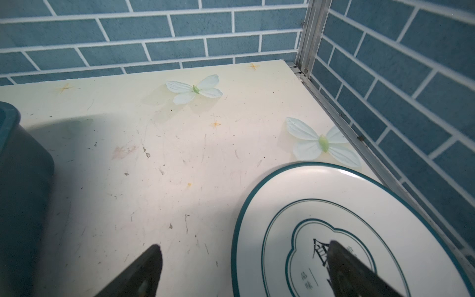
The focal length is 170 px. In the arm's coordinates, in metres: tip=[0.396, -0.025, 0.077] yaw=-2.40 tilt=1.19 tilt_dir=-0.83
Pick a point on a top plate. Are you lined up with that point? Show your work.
Top plate: at (315, 203)
Spot straight below the gripper: (240, 268)
Offset right in the picture: about 0.083 m
Offset up in the picture: about 0.060 m
Picture right, in the arm's axes = (cos(yaw), sin(yaw)) = (cos(-2.40), sin(-2.40)) = (-0.737, -0.675)
Picture up, in the arm's axes = (-sin(yaw), cos(yaw)) = (0.675, -0.737)
Move = offset right * picture right + offset up * picture up = 0.083 * (-0.737, -0.675) + 0.060 * (0.675, -0.737) = (-0.021, -0.100) m
Target = tip + move = (0.396, -0.025) + (-0.021, -0.100) = (0.375, -0.125) m
Length of the move = sqrt((-0.021)^2 + (-0.100)^2) = 0.102 m
Lined up (within 0.02 m)? 0.102 >= 0.02, so no
